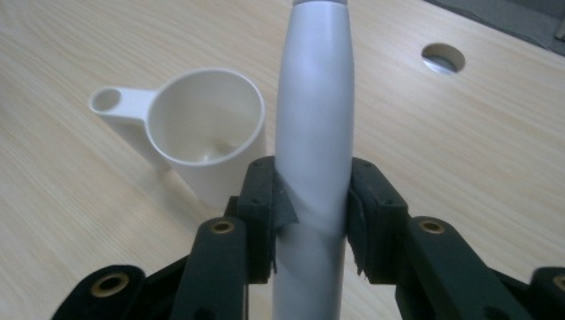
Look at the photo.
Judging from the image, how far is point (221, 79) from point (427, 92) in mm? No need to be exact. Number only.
229
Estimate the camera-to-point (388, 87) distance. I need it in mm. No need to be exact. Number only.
318
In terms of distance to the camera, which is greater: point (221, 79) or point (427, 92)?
point (427, 92)
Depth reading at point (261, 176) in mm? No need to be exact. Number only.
87
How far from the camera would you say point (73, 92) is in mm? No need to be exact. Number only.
319
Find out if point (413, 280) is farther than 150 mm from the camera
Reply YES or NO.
NO
